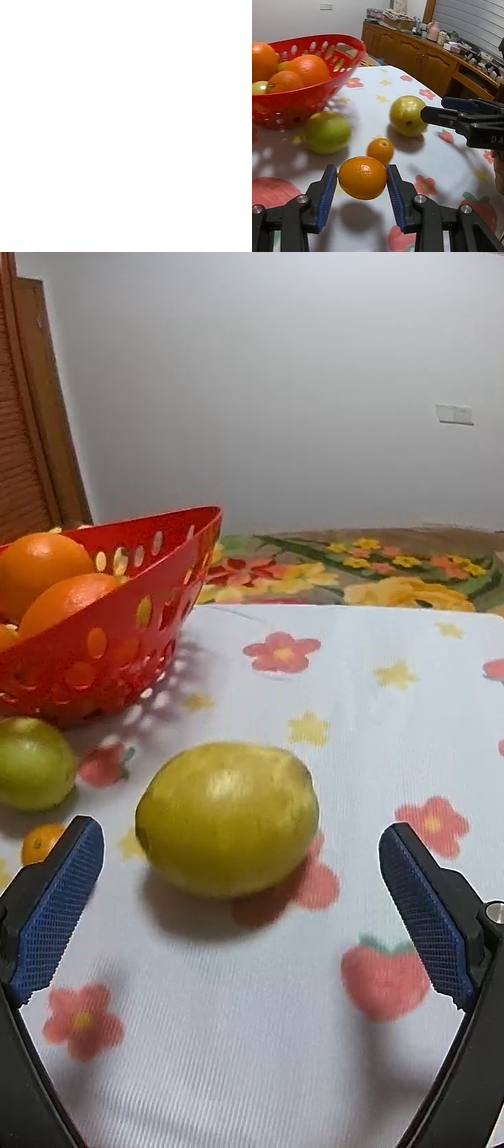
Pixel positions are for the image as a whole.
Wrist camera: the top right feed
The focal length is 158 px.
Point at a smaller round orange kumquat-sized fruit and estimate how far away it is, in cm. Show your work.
Pixel: (380, 147)
Opposite edges: (369, 142), (392, 156)
Span in the image = sqrt((392 - 369)**2 + (156 - 142)**2) = 27 px
Real span ~ 3.0 cm
Distance from the camera = focal length * real span / span in the image = 158 * 3.0 / 27 = 17.6 cm
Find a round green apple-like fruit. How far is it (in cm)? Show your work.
Pixel: (328, 132)
Opposite edges: (305, 124), (348, 141)
Span in the image = sqrt((348 - 305)**2 + (141 - 124)**2) = 46 px
Real span ~ 5.0 cm
Distance from the camera = focal length * real span / span in the image = 158 * 5.0 / 46 = 17.2 cm
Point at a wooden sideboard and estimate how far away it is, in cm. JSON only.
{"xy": [428, 61], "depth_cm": 130.9}
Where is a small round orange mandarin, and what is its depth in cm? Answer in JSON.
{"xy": [363, 178], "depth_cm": 10.3}
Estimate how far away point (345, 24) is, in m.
1.846
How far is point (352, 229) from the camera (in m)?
0.126
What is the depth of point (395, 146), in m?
0.213
